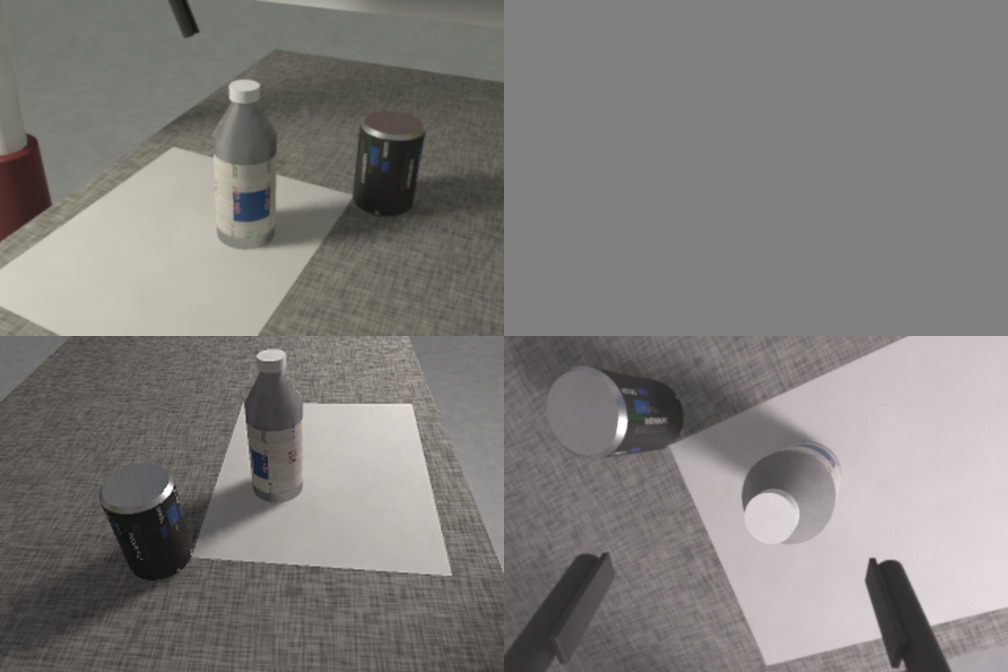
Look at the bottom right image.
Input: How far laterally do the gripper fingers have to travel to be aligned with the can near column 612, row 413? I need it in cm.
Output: 11.5 centimetres left.
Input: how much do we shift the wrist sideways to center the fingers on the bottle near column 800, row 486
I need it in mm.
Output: 29 millimetres right.
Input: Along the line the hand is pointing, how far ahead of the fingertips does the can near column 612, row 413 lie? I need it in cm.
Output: 18.0 centimetres.
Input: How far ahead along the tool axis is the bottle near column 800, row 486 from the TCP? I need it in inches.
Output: 3.9 inches.
